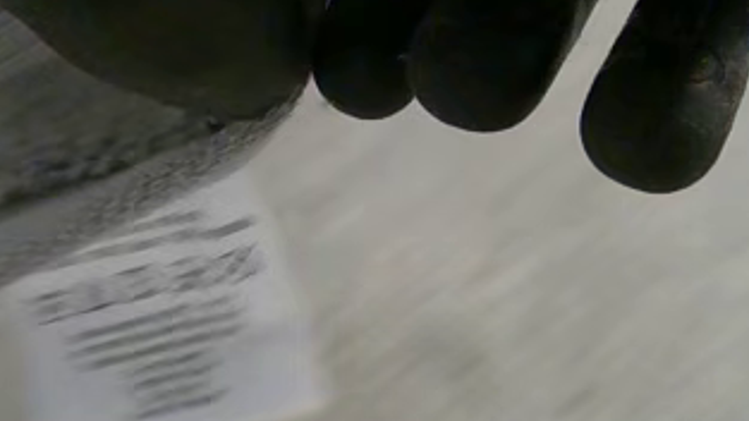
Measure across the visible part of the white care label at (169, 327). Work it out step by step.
True size ≈ 14.9 cm
Opposite edges: (29, 374), (292, 287)
Size in pixels = sqrt((292 - 29)^2 + (374 - 287)^2) = 277 px
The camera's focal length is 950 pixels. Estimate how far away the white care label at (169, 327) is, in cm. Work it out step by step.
Depth = focal length * true size / size in pixels = 950 * 14.9 / 277 = 51.1 cm
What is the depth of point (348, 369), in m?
0.520
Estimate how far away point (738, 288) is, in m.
0.558
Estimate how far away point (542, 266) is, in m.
0.549
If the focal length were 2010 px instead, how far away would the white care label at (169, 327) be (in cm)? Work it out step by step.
Depth = focal length * true size / size in pixels = 2010 * 14.9 / 277 = 108.1 cm
